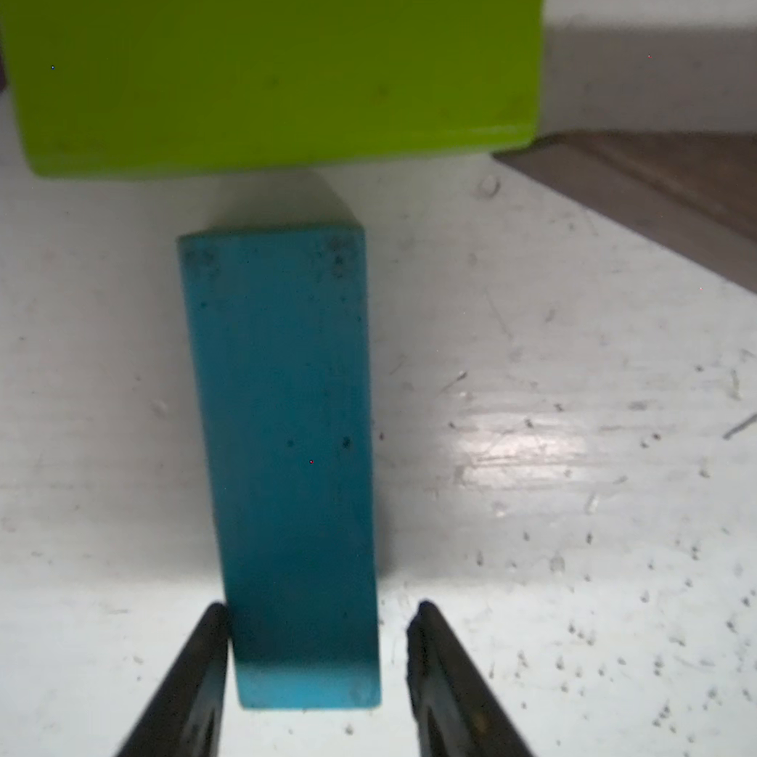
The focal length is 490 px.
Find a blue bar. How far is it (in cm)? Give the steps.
Position in the image: (286, 411)
Edge pixels: (204, 446), (371, 438)
Size in pixels = sqrt((371 - 204)^2 + (446 - 438)^2) = 167 px
Physical size ≈ 2.8 cm
Depth = focal length * physical size / size in pixels = 490 * 2.8 / 167 = 8.2 cm
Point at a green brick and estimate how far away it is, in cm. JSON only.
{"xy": [263, 35], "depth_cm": 5.4}
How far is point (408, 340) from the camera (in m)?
0.093
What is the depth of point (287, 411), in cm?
8.1
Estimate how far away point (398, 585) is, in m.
0.109
